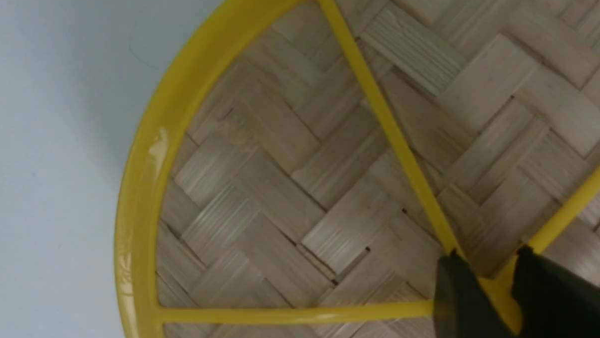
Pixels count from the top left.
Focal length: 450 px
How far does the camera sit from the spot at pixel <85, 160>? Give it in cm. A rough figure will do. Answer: 16 cm.
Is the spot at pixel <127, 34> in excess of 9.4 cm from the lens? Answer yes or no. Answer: Yes.
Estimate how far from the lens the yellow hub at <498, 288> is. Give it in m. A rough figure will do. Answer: 0.12 m from the camera.
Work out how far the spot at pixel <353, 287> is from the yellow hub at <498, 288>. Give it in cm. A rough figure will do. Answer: It's about 4 cm.
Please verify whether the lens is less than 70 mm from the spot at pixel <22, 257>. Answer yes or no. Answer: No.
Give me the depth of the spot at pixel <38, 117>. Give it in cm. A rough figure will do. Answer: Close to 16 cm.
